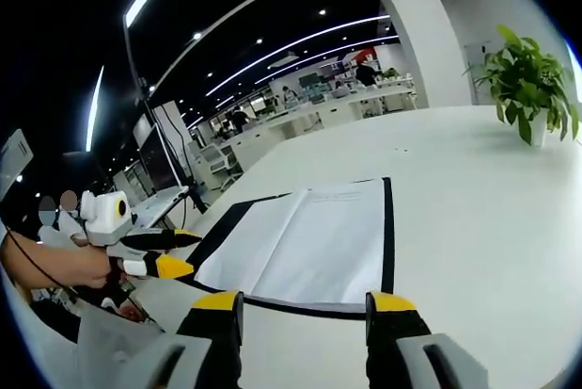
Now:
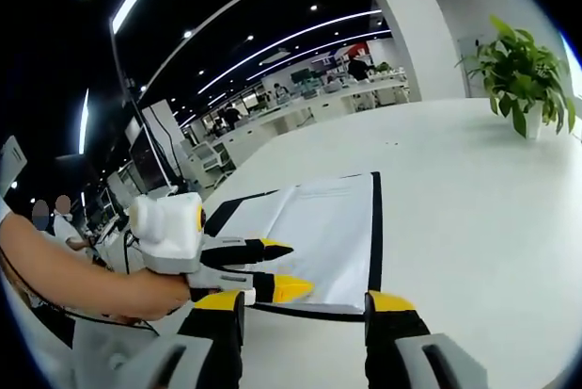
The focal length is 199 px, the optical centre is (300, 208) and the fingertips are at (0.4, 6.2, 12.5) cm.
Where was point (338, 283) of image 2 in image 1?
[353, 284]
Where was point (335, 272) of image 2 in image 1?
[349, 273]
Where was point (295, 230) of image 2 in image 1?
[308, 232]
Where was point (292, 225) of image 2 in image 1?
[305, 228]
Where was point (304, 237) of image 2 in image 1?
[317, 240]
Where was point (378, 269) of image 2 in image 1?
[390, 272]
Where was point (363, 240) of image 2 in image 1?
[375, 243]
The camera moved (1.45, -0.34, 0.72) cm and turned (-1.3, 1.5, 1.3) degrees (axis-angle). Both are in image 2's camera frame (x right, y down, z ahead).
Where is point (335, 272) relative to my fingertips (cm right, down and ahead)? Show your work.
In image 1: (349, 273)
Lens distortion: too large to triangulate
Depth ~ 23.5 cm
Right of the camera ~ 4.3 cm
Down from the camera ~ 7.9 cm
Offset = (right, down, depth) - fingertips = (4.3, 7.9, 23.5) - (0.4, 6.2, 12.5) = (3.9, 1.7, 11.0) cm
If I closed now, would that point be between the fingertips? no
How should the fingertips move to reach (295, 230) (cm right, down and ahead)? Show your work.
In image 1: (308, 232)
Lens distortion: small
With the camera's turn undone = (308, 232) rotated by (1.3, -1.5, -1.3) degrees = (303, 227)
Disparity in x = 303 - 295 = 8 px, too small to triangulate
Depth ~ 34.4 cm
Right of the camera = (x - centre x) * depth / focal length = (295 - 300) * 34.4 / 199 = -0.9 cm
Down from the camera = (y - centre y) * depth / focal length = (230 - 208) * 34.4 / 199 = 3.8 cm
Offset = (right, down, depth) - fingertips = (-0.9, 3.8, 34.4) - (0.4, 6.2, 12.5) = (-1.3, -2.4, 21.9) cm
If I closed now, would that point be between the fingertips? no
